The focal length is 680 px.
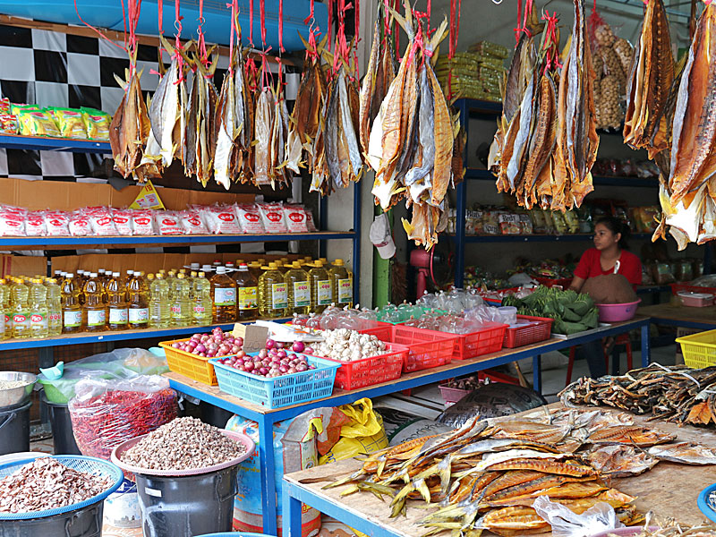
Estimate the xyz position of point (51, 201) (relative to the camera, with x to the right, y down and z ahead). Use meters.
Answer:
(-2.13, -0.46, 4.70)

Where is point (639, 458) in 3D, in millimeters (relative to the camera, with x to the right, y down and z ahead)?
(895, 605, 2146)

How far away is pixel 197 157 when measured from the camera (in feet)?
11.6

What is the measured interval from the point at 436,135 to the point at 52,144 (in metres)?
2.81

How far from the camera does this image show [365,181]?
5.42m

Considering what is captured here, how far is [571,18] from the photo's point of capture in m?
8.05

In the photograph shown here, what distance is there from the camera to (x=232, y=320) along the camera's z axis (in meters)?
4.78

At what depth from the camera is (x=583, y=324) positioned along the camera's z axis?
14.4ft

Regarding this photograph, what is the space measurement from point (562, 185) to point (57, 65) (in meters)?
3.72

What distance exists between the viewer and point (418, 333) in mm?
3749

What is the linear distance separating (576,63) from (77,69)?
370 cm

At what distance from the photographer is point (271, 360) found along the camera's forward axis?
3021 mm

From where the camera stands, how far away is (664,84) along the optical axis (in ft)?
6.66

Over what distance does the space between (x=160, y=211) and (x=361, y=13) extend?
228 centimetres

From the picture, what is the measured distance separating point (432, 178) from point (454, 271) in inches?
146

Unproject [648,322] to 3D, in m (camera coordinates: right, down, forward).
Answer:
(2.14, 0.40, 4.98)

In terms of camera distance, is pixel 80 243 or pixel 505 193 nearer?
pixel 80 243

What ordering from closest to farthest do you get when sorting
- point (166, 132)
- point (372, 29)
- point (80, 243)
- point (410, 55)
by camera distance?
point (410, 55)
point (166, 132)
point (80, 243)
point (372, 29)

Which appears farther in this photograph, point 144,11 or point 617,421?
point 144,11

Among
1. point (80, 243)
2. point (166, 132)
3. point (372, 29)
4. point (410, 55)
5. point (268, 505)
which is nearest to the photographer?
point (410, 55)

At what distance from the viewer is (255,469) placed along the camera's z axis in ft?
9.92

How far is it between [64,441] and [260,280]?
1773mm

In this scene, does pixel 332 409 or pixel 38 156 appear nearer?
pixel 332 409
